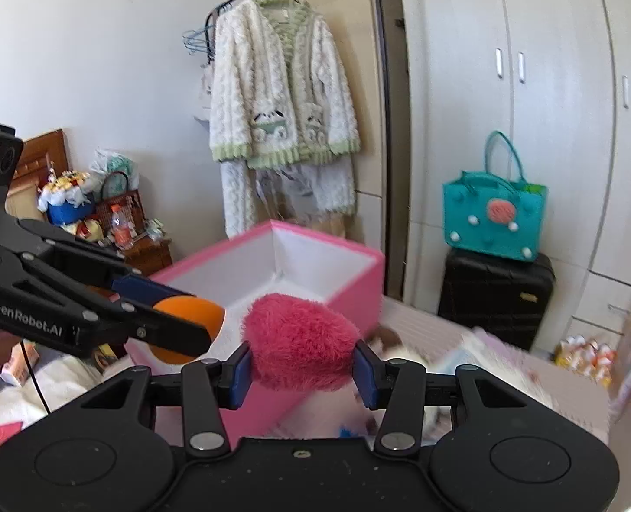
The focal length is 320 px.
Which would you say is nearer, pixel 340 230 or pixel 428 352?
pixel 428 352

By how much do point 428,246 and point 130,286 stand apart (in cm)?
115.1

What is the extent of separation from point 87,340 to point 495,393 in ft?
0.490

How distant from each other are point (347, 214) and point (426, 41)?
83.3cm

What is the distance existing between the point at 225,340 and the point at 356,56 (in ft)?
4.015

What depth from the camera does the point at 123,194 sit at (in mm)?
1225

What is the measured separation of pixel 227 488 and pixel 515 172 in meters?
1.103

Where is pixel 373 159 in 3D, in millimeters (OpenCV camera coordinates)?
(247, -409, 1309)

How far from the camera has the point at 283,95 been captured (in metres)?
1.016

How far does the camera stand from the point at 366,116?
4.080ft

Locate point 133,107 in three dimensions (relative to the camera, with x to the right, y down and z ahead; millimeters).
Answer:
(-835, -714, 1221)

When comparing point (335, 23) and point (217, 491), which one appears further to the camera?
point (335, 23)

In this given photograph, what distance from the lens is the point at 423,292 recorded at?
1281 mm

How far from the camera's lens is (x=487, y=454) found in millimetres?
45

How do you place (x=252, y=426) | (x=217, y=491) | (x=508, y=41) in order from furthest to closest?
(x=508, y=41)
(x=252, y=426)
(x=217, y=491)

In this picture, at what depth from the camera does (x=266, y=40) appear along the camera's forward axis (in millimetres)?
919

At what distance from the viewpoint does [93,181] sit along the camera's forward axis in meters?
1.057

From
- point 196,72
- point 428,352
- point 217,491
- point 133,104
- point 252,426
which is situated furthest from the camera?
point 196,72

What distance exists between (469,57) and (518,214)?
52.4 centimetres

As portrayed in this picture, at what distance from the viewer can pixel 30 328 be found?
8.8 cm

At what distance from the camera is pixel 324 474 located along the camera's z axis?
45 millimetres

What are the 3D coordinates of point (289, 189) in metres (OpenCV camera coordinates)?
(-0.134, -0.348, 1.658)

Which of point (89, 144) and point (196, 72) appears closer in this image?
point (89, 144)
